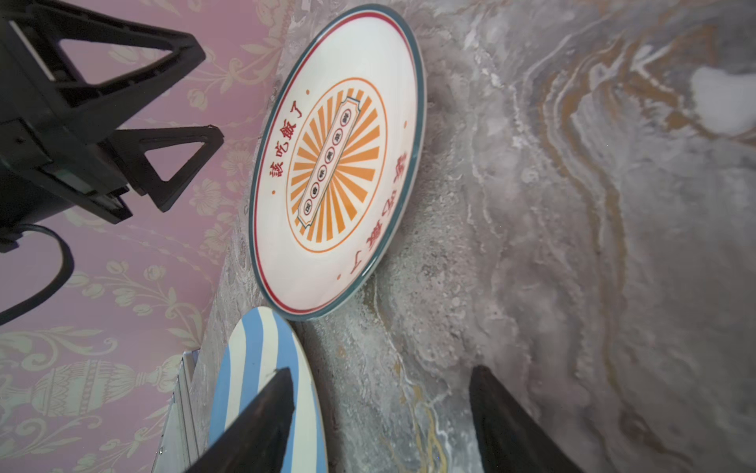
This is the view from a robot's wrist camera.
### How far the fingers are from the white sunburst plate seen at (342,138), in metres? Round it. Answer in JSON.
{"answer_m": 0.16}

